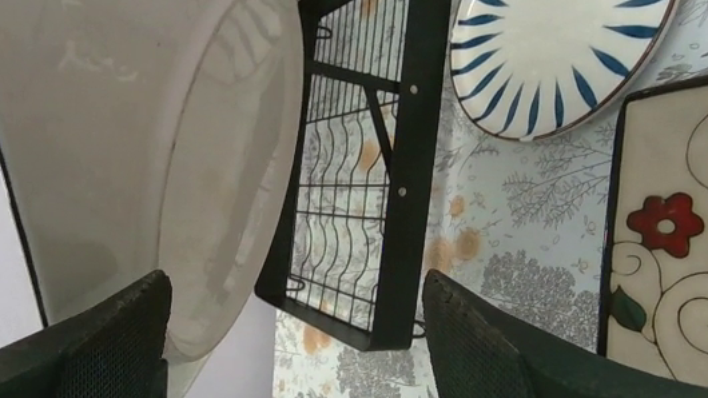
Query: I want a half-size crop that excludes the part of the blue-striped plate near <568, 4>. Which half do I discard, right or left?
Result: Right
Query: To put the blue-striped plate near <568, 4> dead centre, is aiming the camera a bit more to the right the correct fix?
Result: Yes
